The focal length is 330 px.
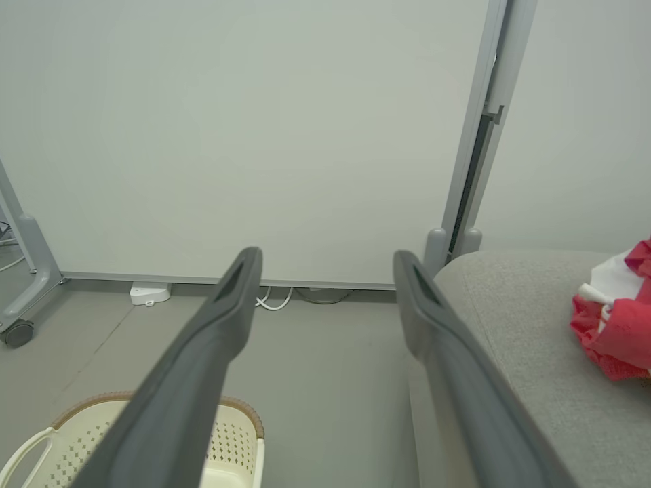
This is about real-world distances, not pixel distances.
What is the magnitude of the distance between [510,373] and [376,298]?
0.605 m

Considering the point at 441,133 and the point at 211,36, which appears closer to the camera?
the point at 211,36

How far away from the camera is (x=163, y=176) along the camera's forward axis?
0.689 m

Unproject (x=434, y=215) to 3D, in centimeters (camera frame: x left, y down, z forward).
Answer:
(-23.5, -6.2, 71.5)

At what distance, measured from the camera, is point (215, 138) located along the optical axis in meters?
0.644

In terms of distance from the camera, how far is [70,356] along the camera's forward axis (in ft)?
2.324

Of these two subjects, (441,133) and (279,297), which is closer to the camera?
(441,133)

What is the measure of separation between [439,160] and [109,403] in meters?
0.685

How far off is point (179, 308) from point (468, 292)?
71.4 centimetres

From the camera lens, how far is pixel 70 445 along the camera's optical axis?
445 millimetres

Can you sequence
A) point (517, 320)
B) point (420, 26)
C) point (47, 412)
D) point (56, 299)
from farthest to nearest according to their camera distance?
point (56, 299)
point (47, 412)
point (420, 26)
point (517, 320)

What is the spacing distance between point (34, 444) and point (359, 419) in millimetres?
480

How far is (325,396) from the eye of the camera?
64.6 centimetres

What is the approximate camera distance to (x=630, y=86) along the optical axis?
553 mm

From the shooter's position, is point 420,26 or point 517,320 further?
point 420,26

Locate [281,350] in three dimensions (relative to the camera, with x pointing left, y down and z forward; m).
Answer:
(0.100, 0.236, 0.742)

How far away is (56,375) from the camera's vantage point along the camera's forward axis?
2.192 feet

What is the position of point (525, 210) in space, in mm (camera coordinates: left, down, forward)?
(-428, -72, 700)

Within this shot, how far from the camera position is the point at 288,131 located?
631 millimetres

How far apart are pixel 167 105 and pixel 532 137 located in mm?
693

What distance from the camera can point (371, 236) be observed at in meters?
0.746

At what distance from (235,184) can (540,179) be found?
0.627 meters

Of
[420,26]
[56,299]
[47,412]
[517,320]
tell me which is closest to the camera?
[517,320]
